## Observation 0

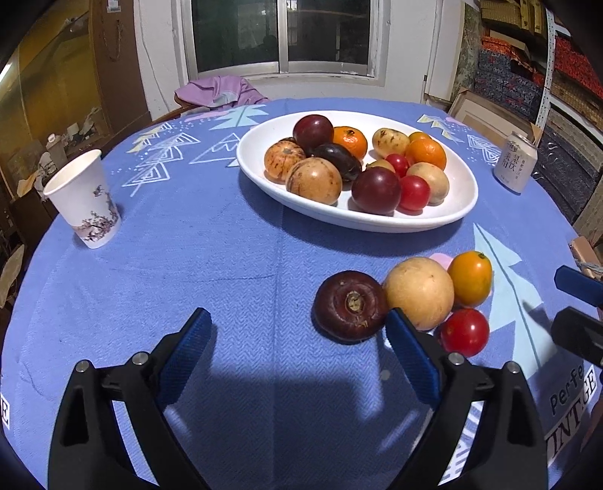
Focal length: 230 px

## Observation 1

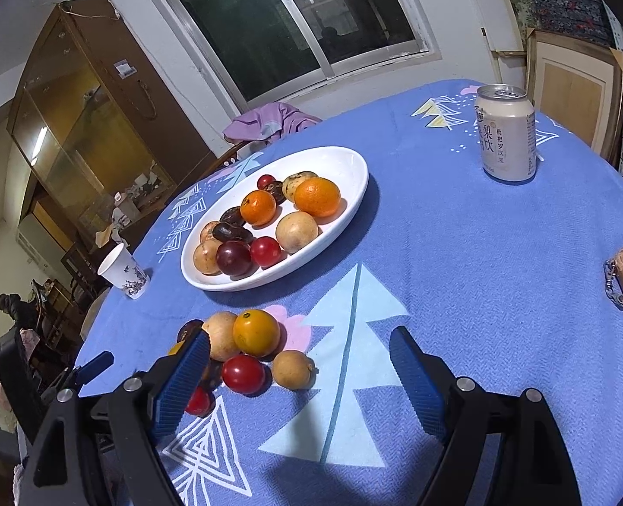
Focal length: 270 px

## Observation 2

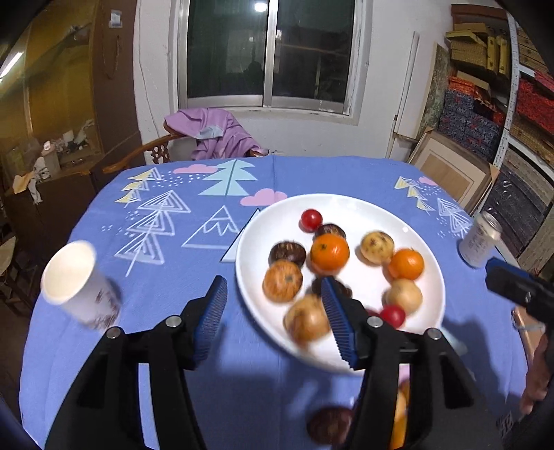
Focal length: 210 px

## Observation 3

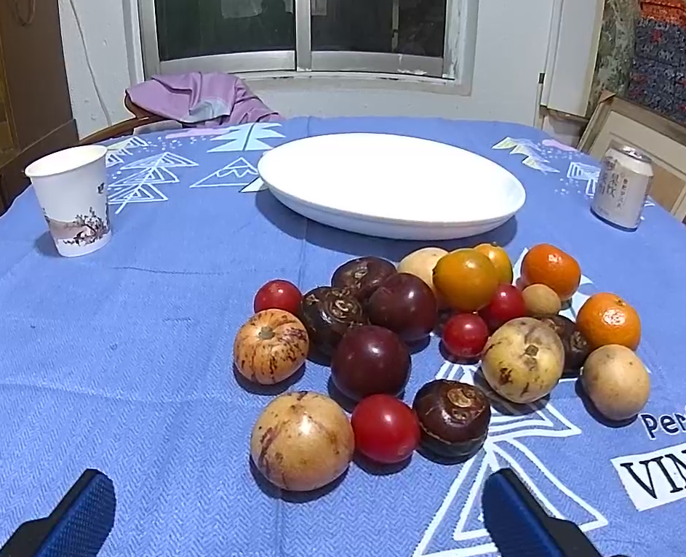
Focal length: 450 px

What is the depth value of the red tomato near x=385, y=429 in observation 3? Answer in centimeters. 18.2 cm
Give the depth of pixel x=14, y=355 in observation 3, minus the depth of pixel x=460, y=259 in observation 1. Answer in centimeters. 4.0 cm
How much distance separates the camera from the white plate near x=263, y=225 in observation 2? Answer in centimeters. 26.7 cm
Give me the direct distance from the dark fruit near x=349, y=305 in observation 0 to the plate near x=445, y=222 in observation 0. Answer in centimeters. 9.2 cm
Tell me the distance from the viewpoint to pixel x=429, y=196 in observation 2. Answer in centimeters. 41.6 cm
